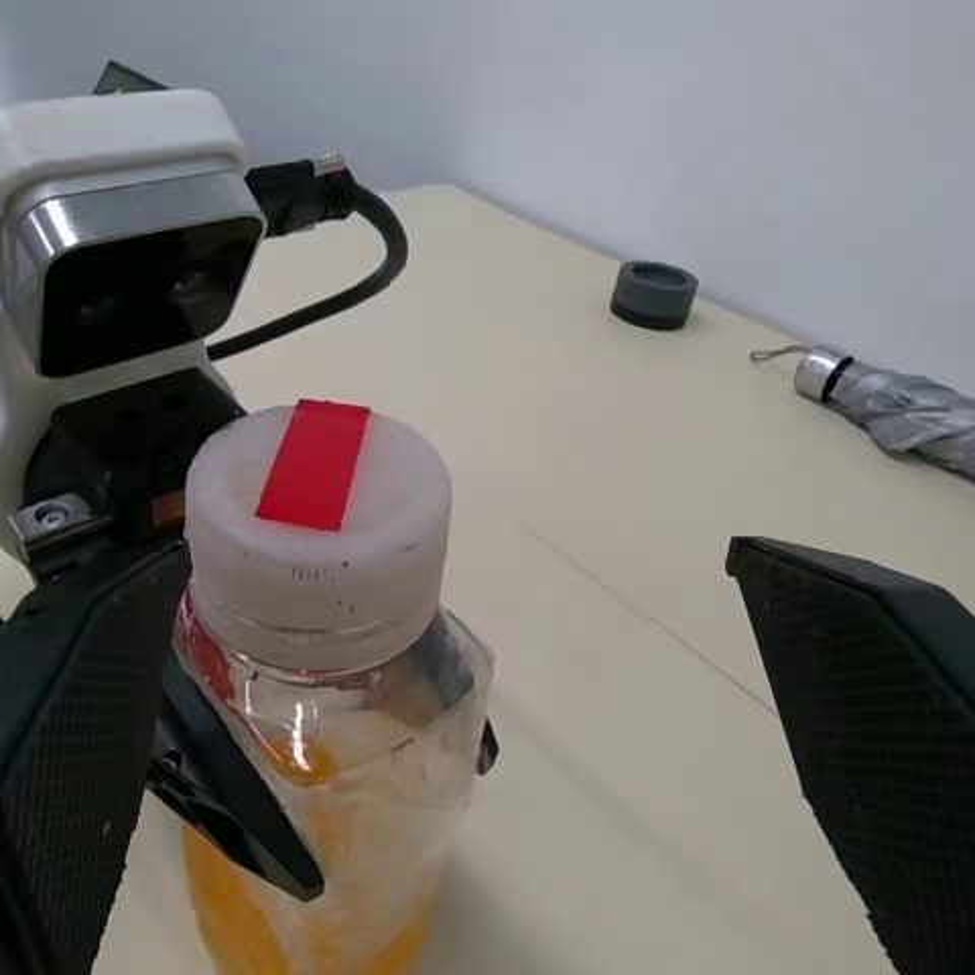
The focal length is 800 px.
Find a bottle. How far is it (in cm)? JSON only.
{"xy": [315, 634], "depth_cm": 12.0}
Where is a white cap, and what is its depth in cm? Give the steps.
Location: (293, 598)
Endpoints: (185, 528), (446, 552)
Span in pixels = √((446 - 185)² + (552 - 528)²) = 262 px
Actual span ≈ 4.1 cm
Distance = focal length · actual span / span in pixels = 800 · 4.1 / 262 = 12.5 cm
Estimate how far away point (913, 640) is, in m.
0.070
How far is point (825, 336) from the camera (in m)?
0.649
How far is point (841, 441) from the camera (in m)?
0.532
